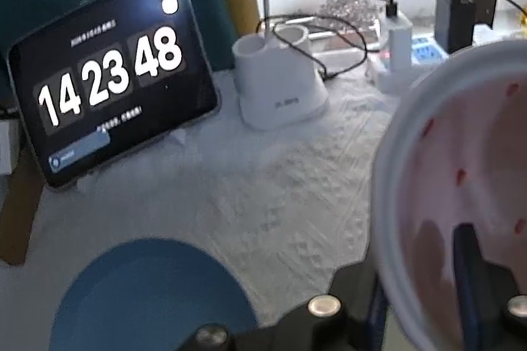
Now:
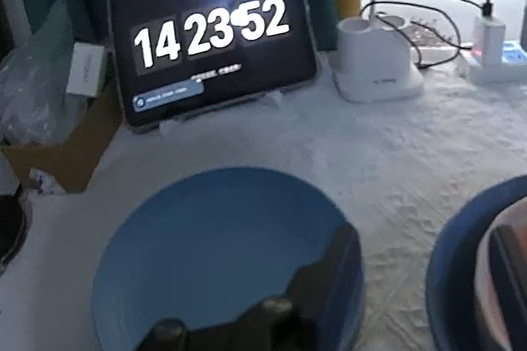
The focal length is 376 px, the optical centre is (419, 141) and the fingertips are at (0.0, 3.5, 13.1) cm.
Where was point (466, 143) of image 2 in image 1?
[371, 169]
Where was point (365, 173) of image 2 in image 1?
[269, 218]
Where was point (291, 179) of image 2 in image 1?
[189, 248]
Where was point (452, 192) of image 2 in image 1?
[357, 233]
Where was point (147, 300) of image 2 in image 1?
out of view
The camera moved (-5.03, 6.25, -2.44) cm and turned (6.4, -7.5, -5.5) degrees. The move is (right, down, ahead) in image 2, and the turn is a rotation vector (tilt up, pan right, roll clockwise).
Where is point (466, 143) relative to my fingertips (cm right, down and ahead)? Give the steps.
Same point in image 1: (371, 169)
Lens distortion: small
Without the rotation = (371, 169) rotated by (-6.4, 7.5, 5.5) degrees = (416, 209)
Disparity in y = 209 - 143 = 66 px
Pixels from centre = 209 - 141 = 68 px
Depth = (focal length * move down - pixels from centre * move ahead) / disparity = (376 * 6.25 - 68 * (-2.44)) / 66 = (2350 - (-165.92)) / 66 = 2515.92 / 66 = 38.1 cm
Right of the camera = (x - centre x) * depth / focal length = (466 - 419) * 38.1 / 376 = 4.8 cm
Down from the camera = (y - centre y) * depth / focal length = (143 - 141) * 38.1 / 376 = 0.2 cm
From the fingertips = (right, down, depth) - fingertips = (4.8, 0.2, 38.1) - (0.0, 3.5, 13.1) = (4.8, -3.3, 25.0) cm
Would the fingertips close on that exact spot? no
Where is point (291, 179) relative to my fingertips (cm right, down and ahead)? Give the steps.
Same point in image 1: (189, 248)
Lens distortion: too large to triangulate
Depth: about 26.8 cm
Right of the camera: about -9.6 cm
Down from the camera: about 2.8 cm
From the fingertips = (right, down, depth) - fingertips = (-9.6, 2.8, 26.8) - (0.0, 3.5, 13.1) = (-9.6, -0.7, 13.7) cm
Would the fingertips close on that exact spot? no
